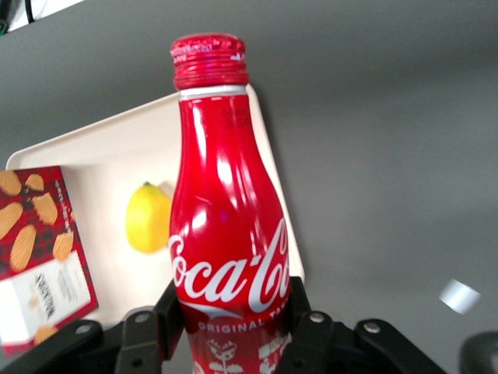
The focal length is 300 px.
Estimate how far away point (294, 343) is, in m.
0.08
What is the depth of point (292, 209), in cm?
35.2
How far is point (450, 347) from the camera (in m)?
0.33
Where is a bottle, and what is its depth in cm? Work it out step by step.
Position in the image: (229, 251)
Endpoints: (172, 205), (279, 202)
Size in the image = √((279 − 172)² + (205 − 202)²) = 107 px
Real size ≈ 4.2 cm
Distance = focal length × real size ÷ size in the image = 300 × 4.2 ÷ 107 = 11.8 cm
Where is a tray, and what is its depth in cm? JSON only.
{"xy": [130, 148], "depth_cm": 38.5}
